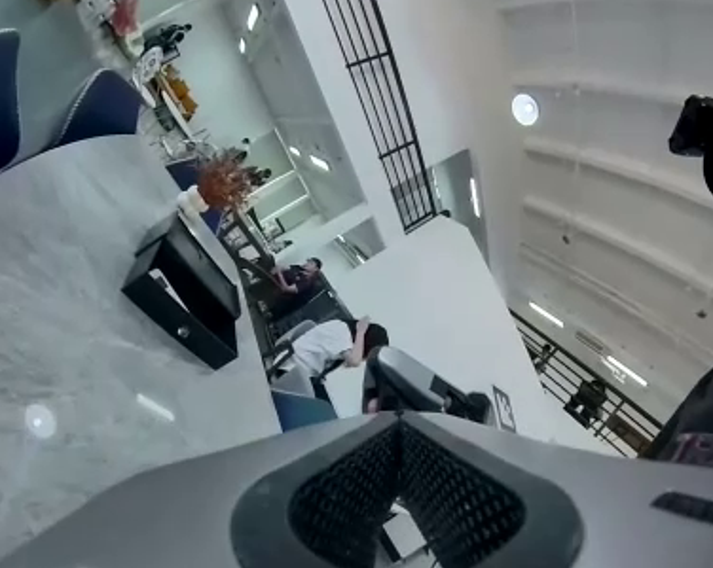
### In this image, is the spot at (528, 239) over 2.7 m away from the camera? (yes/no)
Yes

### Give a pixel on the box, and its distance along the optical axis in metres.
(181, 288), 0.55 m

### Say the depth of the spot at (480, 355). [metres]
It's 3.10 m away.

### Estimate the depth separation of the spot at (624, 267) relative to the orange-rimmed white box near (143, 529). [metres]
I can't tell, because I don't see any orange-rimmed white box.

